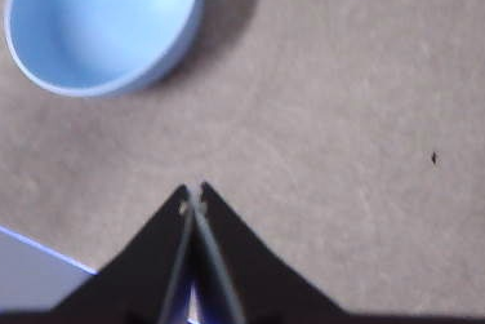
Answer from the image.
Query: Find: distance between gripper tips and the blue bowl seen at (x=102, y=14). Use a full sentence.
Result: The gap from the gripper tips to the blue bowl is around 309 mm.
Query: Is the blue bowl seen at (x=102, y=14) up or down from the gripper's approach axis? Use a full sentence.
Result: In the gripper's own frame, the vertical direction toward the blue bowl seen at (x=102, y=14) is down.
